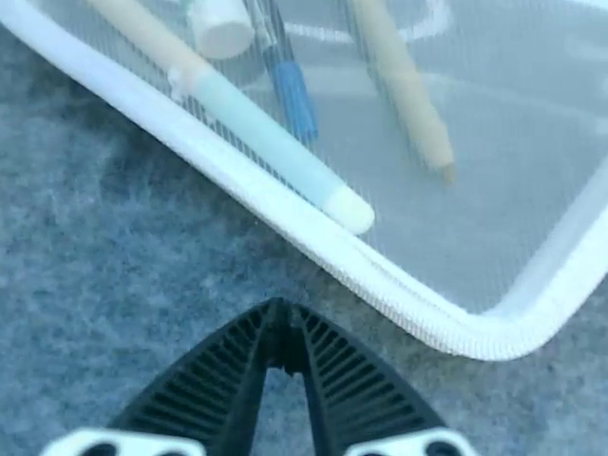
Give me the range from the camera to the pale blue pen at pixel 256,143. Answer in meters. 0.148 m
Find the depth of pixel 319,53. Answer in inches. 6.0 in
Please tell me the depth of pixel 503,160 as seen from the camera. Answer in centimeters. 14.4 cm
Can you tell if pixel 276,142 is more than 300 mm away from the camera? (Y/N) N
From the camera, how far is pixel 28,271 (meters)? 0.144 m
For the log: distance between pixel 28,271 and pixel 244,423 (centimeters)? 10.2 cm
